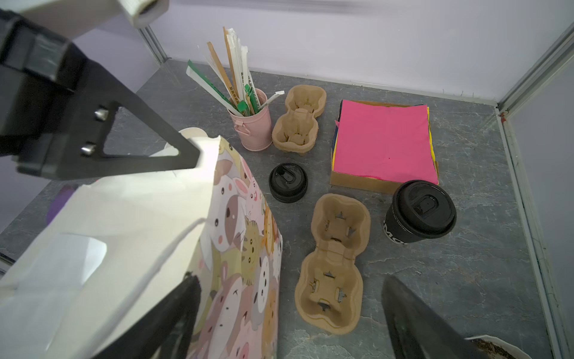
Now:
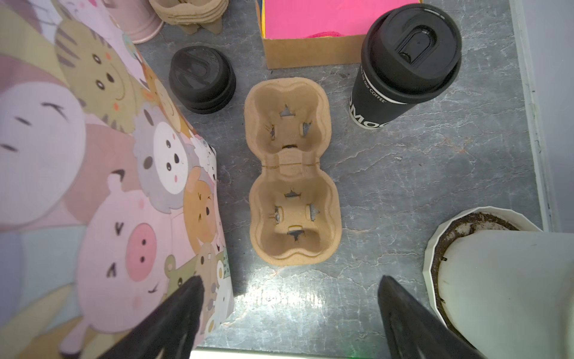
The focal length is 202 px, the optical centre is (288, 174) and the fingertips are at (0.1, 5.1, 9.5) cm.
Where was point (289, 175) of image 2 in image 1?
[332, 260]
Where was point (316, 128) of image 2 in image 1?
[358, 235]
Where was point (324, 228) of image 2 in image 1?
[346, 311]
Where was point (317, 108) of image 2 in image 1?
[362, 222]
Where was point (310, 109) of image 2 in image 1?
[357, 219]
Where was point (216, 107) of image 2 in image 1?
[291, 200]
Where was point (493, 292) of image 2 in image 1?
out of view
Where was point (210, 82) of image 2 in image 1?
[293, 186]
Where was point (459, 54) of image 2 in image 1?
[453, 215]
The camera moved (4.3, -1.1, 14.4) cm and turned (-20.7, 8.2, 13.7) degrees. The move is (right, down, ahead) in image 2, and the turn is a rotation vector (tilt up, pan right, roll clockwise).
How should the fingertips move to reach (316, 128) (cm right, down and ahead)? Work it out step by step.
Match in image 1: (358, 235)
Lens distortion: small, but non-square pixels can throw off triangulation
Depth: about 25.8 cm
Right of the camera: about 3.6 cm
Down from the camera: about -5.5 cm
Offset = (right, down, depth) - fingertips = (3.6, -5.5, 25.8) - (0.1, 5.1, 9.5) = (3.5, -10.6, 16.3) cm
Would closing now pinch that exact spot? no
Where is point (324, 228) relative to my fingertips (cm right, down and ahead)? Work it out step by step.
Match in image 1: (346, 311)
Lens distortion: small, but non-square pixels can throw off triangulation
Depth: about 24.7 cm
Right of the camera: about 4.4 cm
Down from the camera: about 6.1 cm
Offset = (right, down, depth) - fingertips = (4.4, 6.1, 24.7) - (0.1, 5.1, 9.5) = (4.3, 1.0, 15.2) cm
Would closing now pinch that exact spot? no
